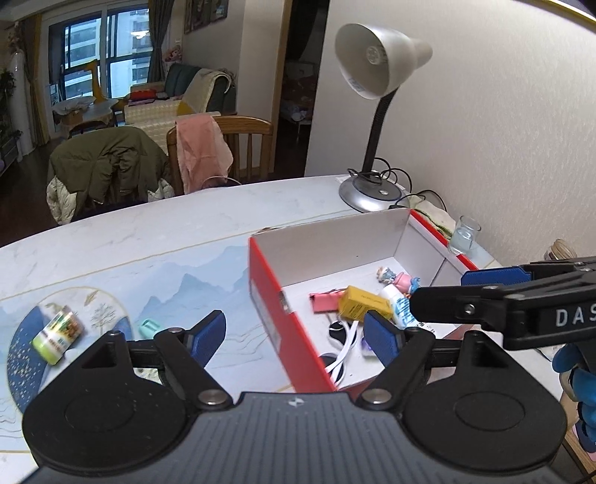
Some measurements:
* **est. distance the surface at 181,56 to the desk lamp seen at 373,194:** 169.5 inches
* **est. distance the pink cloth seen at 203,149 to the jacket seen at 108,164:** 17.1 inches
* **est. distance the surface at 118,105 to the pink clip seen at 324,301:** 151.7 inches
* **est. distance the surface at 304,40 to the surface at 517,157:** 186.2 inches
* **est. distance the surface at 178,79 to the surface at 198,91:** 52.0 inches
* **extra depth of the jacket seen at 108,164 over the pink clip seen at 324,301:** 22.8 inches
